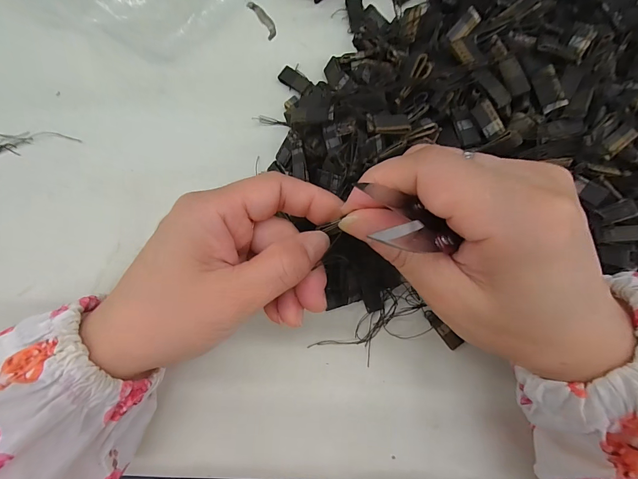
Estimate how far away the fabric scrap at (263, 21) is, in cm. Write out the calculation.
Edge pixels: (250, 0), (274, 37)
Actual size ≈ 3.0 cm
Size in the image = sqrt((274 - 250)^2 + (37 - 0)^2) = 44 px
Focal length ≈ 320 px
Distance = focal length * actual size / size in the image = 320 * 3.0 / 44 = 21.8 cm
